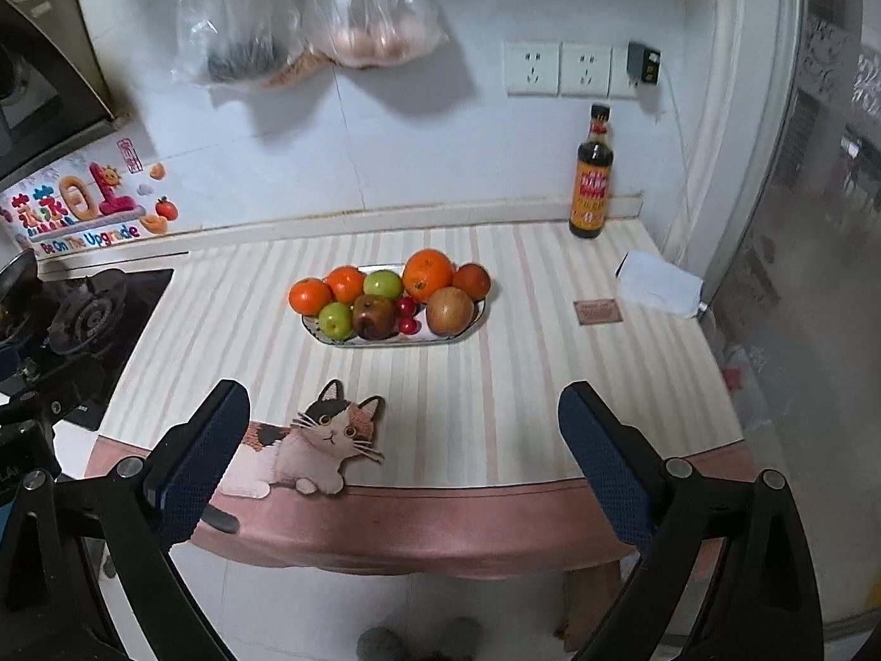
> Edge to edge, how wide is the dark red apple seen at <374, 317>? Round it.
2 inches
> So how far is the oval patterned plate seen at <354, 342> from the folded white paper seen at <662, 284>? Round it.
20 inches
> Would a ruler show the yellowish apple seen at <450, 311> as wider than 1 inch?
Yes
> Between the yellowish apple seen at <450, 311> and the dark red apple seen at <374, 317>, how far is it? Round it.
4 inches
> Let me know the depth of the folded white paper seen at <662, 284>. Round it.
21 inches
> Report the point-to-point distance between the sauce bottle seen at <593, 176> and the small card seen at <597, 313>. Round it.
9 inches
